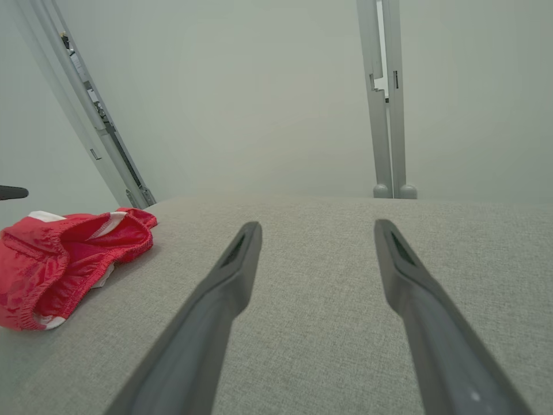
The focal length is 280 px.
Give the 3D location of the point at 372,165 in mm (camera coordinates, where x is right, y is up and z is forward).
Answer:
(243, 107, 693)

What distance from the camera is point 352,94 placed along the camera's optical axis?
2.081 feet

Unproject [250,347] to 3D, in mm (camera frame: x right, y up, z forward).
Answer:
(-21, -115, 236)

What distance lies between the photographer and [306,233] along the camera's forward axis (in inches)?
14.17

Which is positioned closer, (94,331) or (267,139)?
(94,331)

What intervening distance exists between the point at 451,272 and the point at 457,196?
1.526 feet

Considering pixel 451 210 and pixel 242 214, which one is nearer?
pixel 451 210

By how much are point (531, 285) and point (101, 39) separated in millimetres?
1253

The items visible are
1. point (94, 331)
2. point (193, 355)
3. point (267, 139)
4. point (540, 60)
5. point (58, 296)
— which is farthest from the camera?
point (267, 139)

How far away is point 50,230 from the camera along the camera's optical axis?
14.44 inches

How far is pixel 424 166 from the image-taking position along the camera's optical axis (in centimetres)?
62.5

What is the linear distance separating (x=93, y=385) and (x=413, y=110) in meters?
0.665

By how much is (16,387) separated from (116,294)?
4.57 inches

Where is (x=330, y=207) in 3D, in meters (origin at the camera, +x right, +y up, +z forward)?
(0.082, -0.001, 0.414)

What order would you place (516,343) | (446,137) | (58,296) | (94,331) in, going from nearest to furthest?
(516,343)
(94,331)
(58,296)
(446,137)

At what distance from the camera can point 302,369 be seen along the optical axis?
0.207 m

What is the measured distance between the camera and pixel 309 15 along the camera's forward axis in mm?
601

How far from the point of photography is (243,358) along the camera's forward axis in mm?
230

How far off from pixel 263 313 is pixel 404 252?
199mm

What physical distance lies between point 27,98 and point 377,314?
98.8 centimetres

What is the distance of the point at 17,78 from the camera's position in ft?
2.503

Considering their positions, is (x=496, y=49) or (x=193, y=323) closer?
(x=193, y=323)

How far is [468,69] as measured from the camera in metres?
0.493
